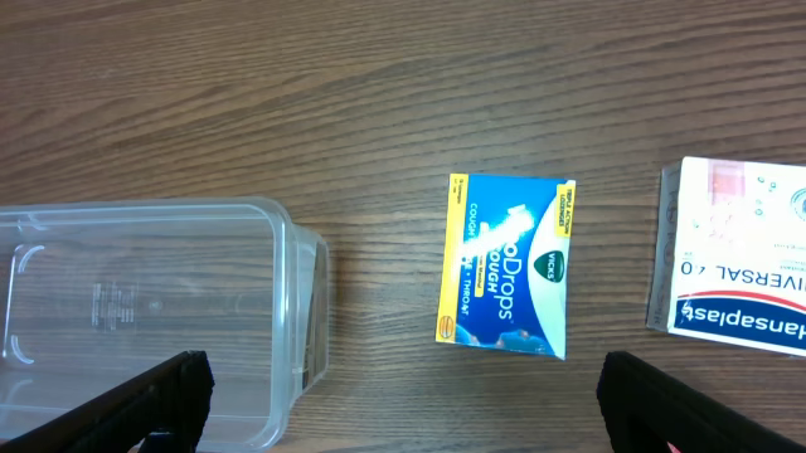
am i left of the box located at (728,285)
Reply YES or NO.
YES

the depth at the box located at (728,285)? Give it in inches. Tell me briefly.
Depth: 9.1 in.

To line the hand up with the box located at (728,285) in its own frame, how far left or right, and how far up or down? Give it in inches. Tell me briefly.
It's 7.3 in to the right and 2.2 in down.

